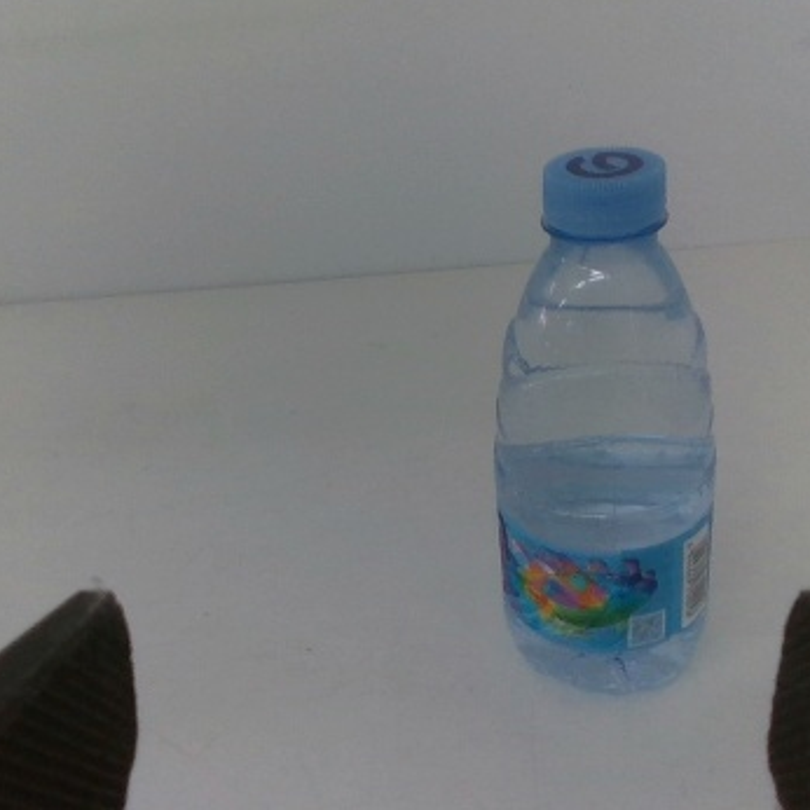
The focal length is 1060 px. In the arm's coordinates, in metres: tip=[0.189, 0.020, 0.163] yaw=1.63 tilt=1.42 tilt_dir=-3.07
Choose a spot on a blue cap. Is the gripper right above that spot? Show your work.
Blue cap: pixel (605, 197)
Spot straight below the gripper: below the image
Error right in the image ≈ 0.042 m
Error up in the image ≈ 0.153 m
Image right, in the arm's axes = (cos(yaw), sin(yaw)) = (cos(1.63), sin(1.63)) = (-0.059, 0.998)
Image up, in the arm's axes = (-sin(yaw), cos(yaw)) = (-0.998, -0.059)
Move = error right × image right + error up × image up = 0.042 × (-0.059, 0.998) + 0.153 × (-0.998, -0.059) = (-0.155, 0.033) m
Goal = tip + move = (0.189, 0.020) + (-0.155, 0.033) = (0.034, 0.053) m
Length of the move = √((-0.155)² + 0.033²) = 0.158 m
Lined up (within 0.02 m)? 0.158 ≥ 0.02, so no
